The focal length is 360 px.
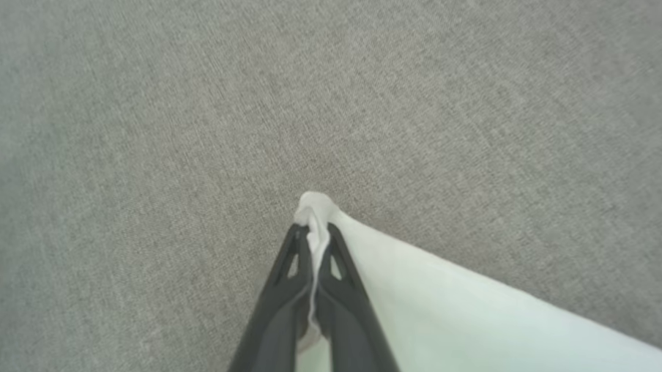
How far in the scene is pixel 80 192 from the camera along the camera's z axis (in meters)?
0.162

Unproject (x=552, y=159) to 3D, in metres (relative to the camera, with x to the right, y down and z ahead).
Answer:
(0.087, -0.010, 0.148)

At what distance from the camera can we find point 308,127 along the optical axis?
158 millimetres

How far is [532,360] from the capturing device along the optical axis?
0.411ft

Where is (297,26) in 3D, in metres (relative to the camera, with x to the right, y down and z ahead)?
(-0.016, -0.077, 0.175)

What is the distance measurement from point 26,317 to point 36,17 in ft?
0.566

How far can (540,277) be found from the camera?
13.5 centimetres

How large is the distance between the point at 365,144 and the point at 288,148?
3.3 centimetres

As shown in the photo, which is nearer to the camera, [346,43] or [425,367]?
[425,367]

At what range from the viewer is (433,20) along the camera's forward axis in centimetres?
17.1

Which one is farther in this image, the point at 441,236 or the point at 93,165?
the point at 93,165

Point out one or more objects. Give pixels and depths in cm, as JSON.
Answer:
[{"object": "white sleeve", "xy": [491, 346], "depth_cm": 12.8}]

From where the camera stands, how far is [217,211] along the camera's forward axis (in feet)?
0.495

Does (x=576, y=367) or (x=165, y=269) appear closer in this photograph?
(x=576, y=367)

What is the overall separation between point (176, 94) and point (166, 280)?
0.088 meters

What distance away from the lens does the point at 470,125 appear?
0.154m

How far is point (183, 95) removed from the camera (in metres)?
0.169

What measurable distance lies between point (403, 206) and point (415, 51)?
72mm
